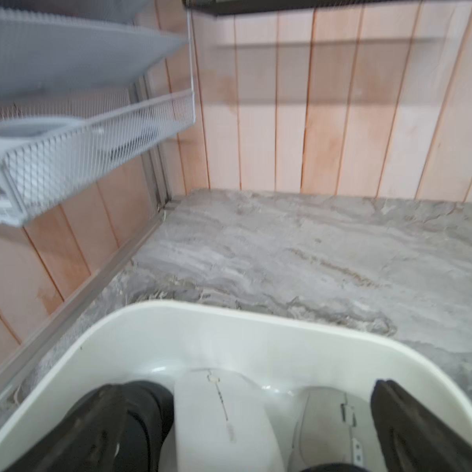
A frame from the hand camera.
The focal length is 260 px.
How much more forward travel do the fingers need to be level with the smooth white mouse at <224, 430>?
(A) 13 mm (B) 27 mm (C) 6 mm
B

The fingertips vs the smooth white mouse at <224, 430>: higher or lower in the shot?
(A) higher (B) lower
A

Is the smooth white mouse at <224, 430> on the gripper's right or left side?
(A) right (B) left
B

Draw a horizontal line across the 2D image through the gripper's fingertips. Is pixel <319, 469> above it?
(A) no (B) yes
A

